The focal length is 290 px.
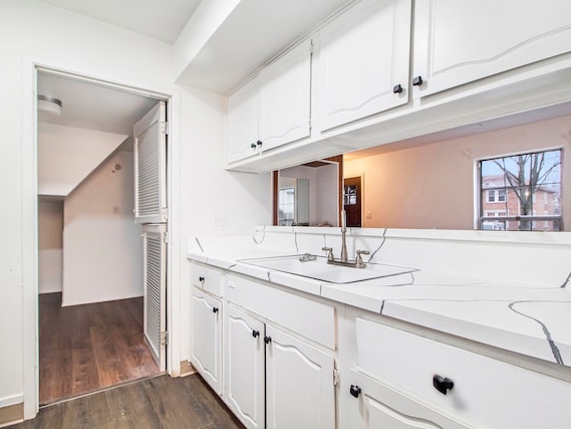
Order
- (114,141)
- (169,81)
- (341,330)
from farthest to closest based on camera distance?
(114,141) → (169,81) → (341,330)

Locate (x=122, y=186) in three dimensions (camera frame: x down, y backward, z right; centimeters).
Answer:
(-41, -421, -239)

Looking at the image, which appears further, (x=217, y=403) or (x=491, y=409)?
(x=217, y=403)

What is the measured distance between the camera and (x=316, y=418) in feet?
3.44

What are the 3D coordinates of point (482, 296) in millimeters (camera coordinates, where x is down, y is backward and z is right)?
(239, -863, 570)

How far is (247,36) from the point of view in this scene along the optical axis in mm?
1551

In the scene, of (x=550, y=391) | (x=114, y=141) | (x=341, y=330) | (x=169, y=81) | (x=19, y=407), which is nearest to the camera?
(x=550, y=391)

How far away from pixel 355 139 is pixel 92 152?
3.16 meters

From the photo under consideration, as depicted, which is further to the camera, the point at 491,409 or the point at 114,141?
the point at 114,141

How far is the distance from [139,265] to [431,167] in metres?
4.17

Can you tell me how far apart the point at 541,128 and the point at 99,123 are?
359cm

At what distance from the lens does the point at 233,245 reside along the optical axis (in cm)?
223

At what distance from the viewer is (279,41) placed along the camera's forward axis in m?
1.61

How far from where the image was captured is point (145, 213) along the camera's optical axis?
7.99 ft

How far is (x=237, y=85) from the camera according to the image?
211cm

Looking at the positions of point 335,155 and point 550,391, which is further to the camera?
point 335,155

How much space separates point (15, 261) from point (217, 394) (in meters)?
1.37

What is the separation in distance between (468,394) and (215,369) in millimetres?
1416

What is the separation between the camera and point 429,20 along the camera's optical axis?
3.40 feet

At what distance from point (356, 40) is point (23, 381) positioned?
8.03 ft

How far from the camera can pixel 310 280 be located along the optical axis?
3.52 feet

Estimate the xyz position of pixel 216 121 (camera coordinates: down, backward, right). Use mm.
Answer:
(-720, -2236, -537)

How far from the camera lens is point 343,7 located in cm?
134
